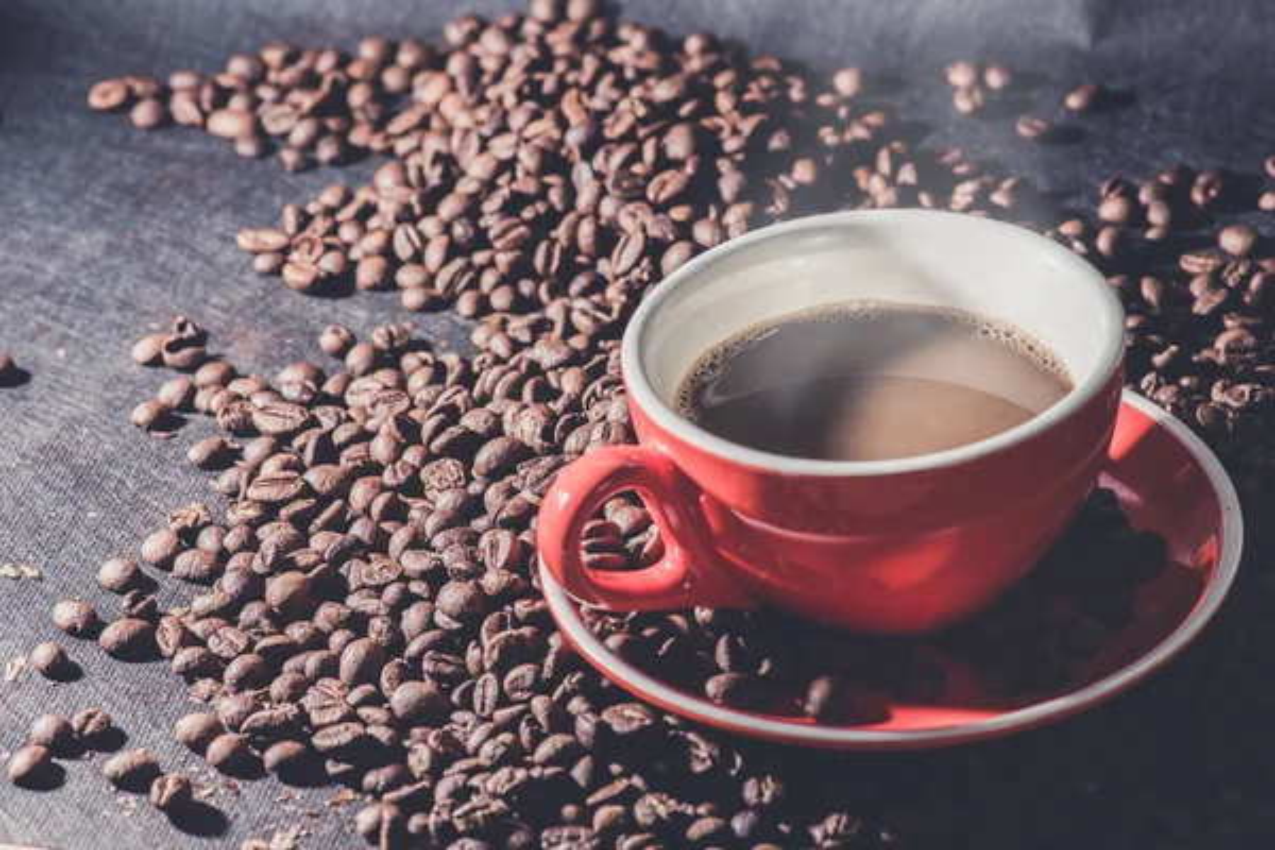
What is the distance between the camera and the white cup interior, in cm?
50.6 centimeters
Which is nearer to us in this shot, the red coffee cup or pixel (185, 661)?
The red coffee cup
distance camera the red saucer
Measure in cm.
45.8 centimeters
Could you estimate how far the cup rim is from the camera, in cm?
43.7 centimeters
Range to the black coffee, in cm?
50.0 centimeters
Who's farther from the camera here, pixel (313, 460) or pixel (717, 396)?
Pixel (313, 460)
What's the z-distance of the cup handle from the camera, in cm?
46.8 centimeters
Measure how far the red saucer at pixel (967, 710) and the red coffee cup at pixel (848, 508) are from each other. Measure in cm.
5.0 centimeters
